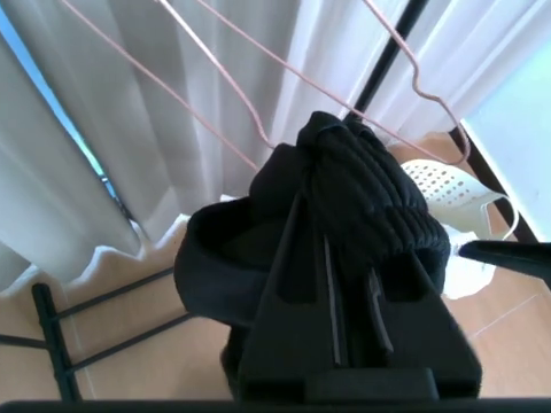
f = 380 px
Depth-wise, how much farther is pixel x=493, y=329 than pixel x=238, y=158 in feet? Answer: approx. 0.7 feet
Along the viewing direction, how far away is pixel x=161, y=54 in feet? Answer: approx. 2.1 feet
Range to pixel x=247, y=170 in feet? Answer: approx. 4.0 feet
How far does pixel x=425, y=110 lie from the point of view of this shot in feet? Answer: approx. 4.6 feet
